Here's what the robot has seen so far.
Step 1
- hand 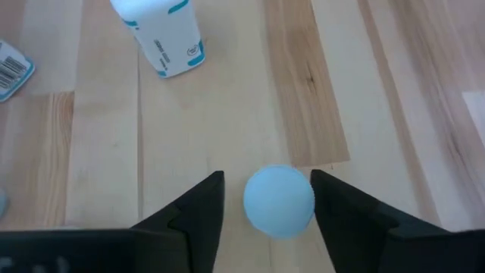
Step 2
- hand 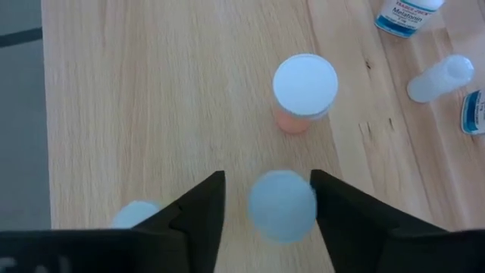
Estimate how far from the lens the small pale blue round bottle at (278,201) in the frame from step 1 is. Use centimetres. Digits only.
8.7
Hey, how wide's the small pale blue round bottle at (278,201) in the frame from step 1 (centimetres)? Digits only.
2.6
